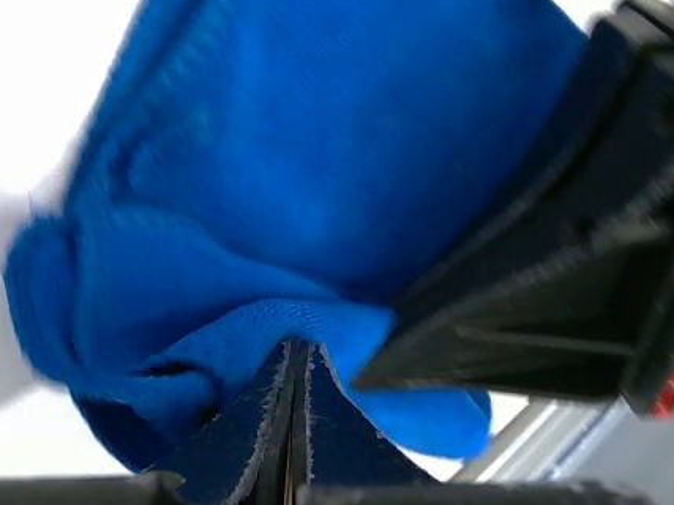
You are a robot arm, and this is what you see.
For the spot at (649, 450) and the spot at (341, 363), whose distance to the camera is larger? the spot at (649, 450)
Which one is deeper in the image, the spot at (232, 341) or the spot at (654, 415)? the spot at (654, 415)
The spot at (366, 377) is how far from the camera in inches? 7.1 inches
Find the distance between the spot at (393, 480) and the camera. Report lengths in inches. 2.9 inches
I'd like the distance from the camera to the spot at (456, 131). Report lengths in inches. 8.2 inches
Q: distance between the spot at (393, 480) and the spot at (232, 341) in inches? 2.9 inches
